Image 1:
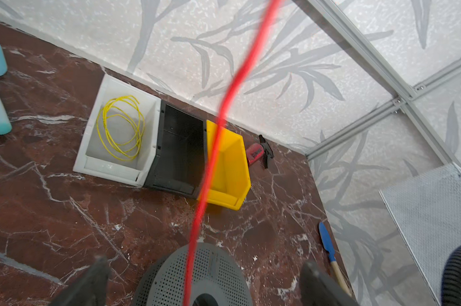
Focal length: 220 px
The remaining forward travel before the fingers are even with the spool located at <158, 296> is 13.4 centimetres.
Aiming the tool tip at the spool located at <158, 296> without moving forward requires 6.1 centimetres left and 23.3 centimetres down.
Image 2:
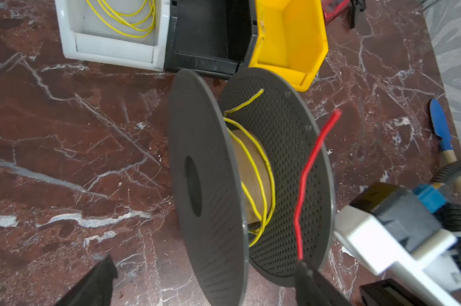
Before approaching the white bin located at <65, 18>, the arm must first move 15.1 centimetres left and 9.6 centimetres up.
